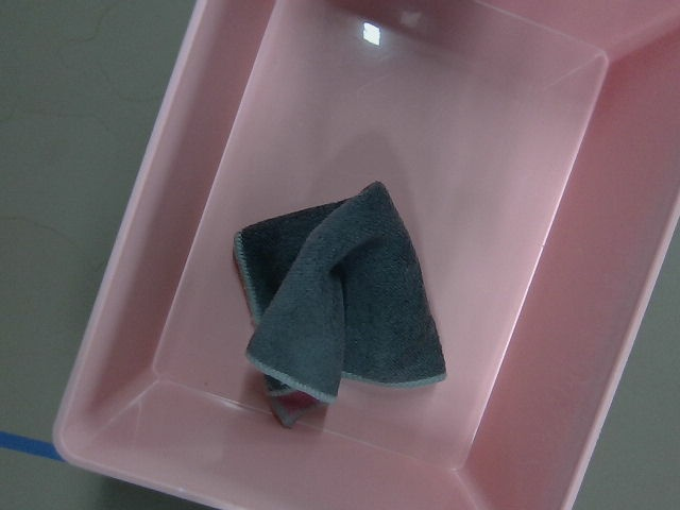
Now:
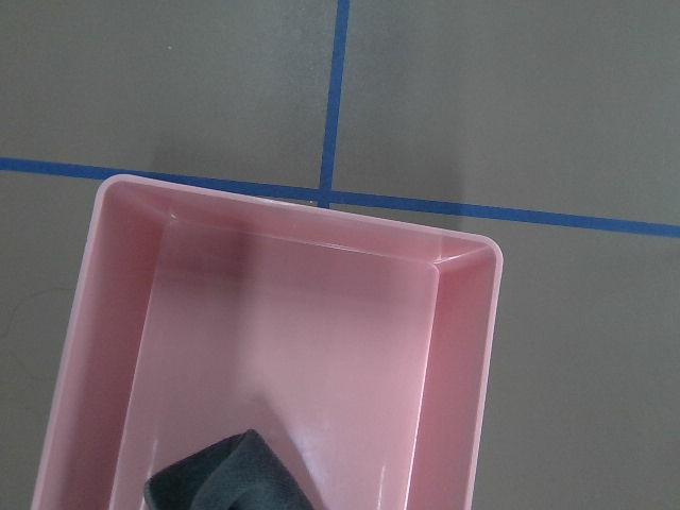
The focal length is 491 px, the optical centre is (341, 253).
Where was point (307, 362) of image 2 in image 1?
[437, 137]
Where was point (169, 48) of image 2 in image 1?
out of view
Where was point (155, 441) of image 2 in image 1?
[253, 193]
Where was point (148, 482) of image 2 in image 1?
[240, 233]
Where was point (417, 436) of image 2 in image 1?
[544, 243]
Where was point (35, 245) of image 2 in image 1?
out of view
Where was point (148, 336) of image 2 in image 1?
[261, 71]
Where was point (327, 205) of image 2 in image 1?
out of view
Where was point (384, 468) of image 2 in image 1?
[501, 271]
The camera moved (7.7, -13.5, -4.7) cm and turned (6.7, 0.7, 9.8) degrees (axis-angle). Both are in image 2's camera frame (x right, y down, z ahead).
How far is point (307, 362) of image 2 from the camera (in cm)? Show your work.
Same point in image 1: (437, 137)
Lens distortion: small
Corrected for the turn = (437, 137) rotated by (-6.7, -0.7, -9.8) degrees = (413, 182)
Disparity in y = 182 - 362 = -180 px
Pixels from centre = 182 - 253 = -71 px
Depth = (focal length * move down - pixels from centre * move ahead) / disparity = (491 * (-13.5) - (-71) * (-4.7)) / (-180) = (-6628.5 - 333.7) / (-180) = -6962.2 / (-180) = 38.7 cm
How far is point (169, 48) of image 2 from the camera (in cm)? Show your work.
Same point in image 1: out of view, so can't triangulate
Depth by eye ≈ 40.2 cm
